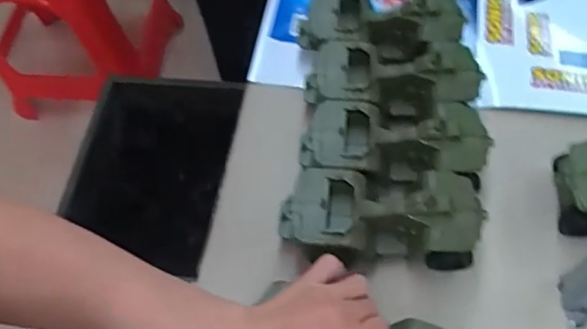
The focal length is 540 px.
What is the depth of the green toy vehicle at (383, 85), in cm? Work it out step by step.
Endpoints: (305, 79), (480, 83)
Physical size ≈ 19.3 cm
Size in the image = √((480 − 305)² + (83 − 79)²) = 175 px
Distance from the camera = focal length × physical size ÷ size in the image = 540 × 19.3 ÷ 175 = 59.6 cm
